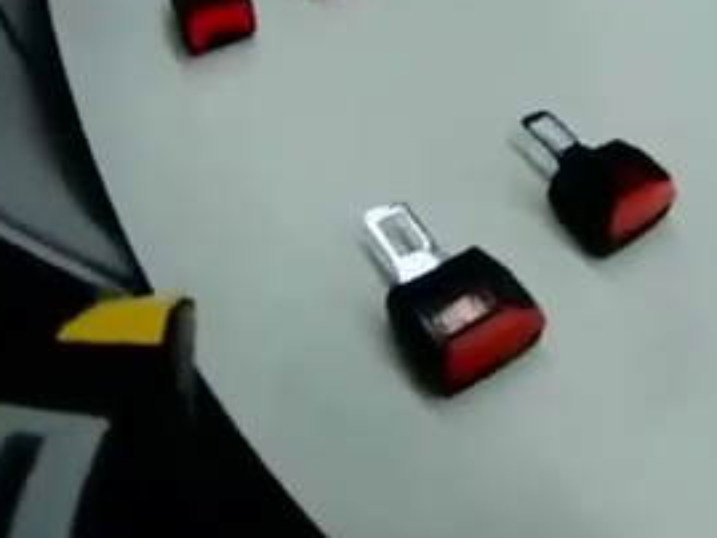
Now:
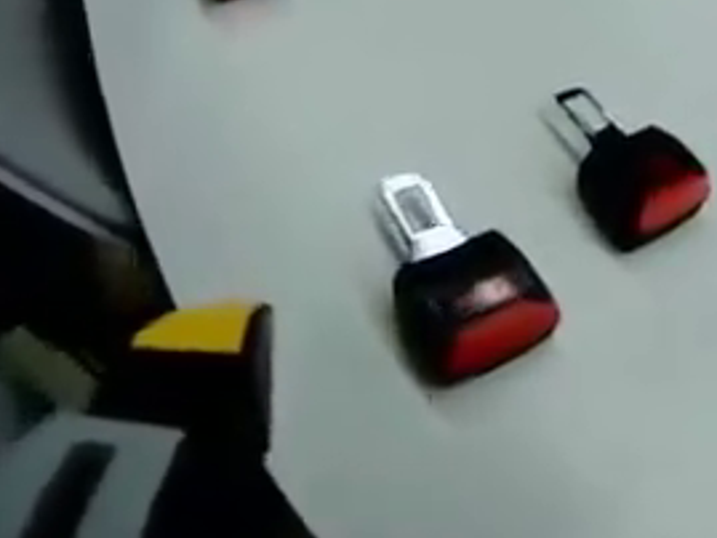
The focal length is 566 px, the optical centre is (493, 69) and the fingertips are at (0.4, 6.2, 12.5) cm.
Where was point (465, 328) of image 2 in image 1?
[457, 340]
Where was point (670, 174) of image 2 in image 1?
[636, 182]
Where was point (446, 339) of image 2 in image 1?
[441, 352]
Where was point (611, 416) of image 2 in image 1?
[605, 412]
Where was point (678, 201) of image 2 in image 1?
[646, 206]
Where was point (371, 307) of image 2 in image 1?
[368, 329]
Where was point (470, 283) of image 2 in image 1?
[457, 297]
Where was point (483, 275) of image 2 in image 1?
[469, 289]
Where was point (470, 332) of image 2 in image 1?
[463, 343]
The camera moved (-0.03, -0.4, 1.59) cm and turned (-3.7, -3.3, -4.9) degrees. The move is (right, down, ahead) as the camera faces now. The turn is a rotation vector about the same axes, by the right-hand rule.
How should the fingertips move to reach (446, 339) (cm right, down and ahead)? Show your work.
In image 1: (441, 352)
Lens distortion: too large to triangulate
Estimated depth ≈ 17.8 cm
Right of the camera ≈ -1.6 cm
Down from the camera ≈ 9.3 cm
From the fingertips = (right, down, depth) - fingertips = (-1.6, 9.3, 17.8) - (0.4, 6.2, 12.5) = (-2.0, 3.1, 5.3) cm
Between the fingers? no
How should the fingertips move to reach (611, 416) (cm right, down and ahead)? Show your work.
In image 1: (605, 412)
Lens distortion: significant, but it mostly cancels in the depth
With the camera's turn undone = (605, 412) rotated by (3.7, 3.3, 4.9) degrees = (607, 377)
Disparity in y = 377 - 416 = -39 px
Pixels from centre = 377 - 69 = 308 px
Depth = (focal length * move down - pixels from centre * move ahead) / disparity = (566 * (-0.4) - 308 * 1.59) / (-39) = (-226.4 - 489.72) / (-39) = -716.12 / (-39) = 18.4 cm
Right of the camera ≈ 4.6 cm
Down from the camera ≈ 13.4 cm
From the fingertips = (right, down, depth) - fingertips = (4.6, 13.4, 18.4) - (0.4, 6.2, 12.5) = (4.2, 7.2, 5.9) cm
Between the fingers? no
